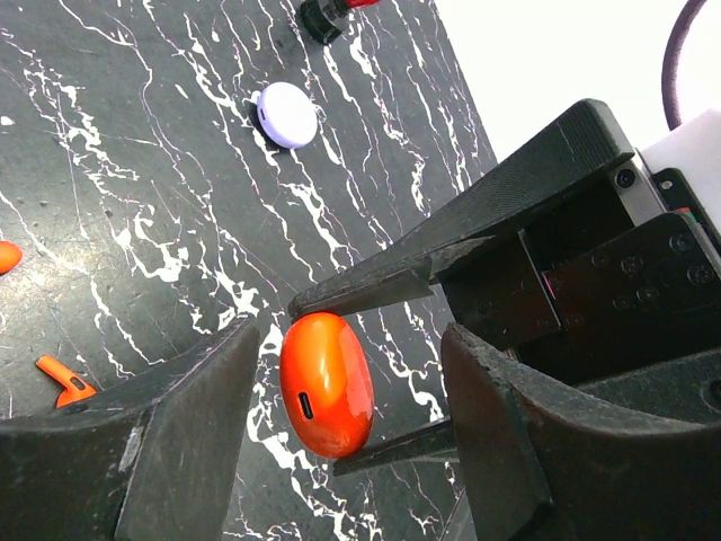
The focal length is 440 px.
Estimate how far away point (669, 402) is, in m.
0.118
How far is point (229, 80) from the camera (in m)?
0.312
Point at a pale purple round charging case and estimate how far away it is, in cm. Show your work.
Pixel: (286, 112)
Endpoints: (276, 82), (298, 147)
Span in the image = √((298 - 276)² + (147 - 82)²) = 69 px
True span ≈ 4.9 cm
Distance from the camera = focal length × true span / span in the image = 440 × 4.9 / 69 = 31.2 cm
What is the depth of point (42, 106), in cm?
22.1
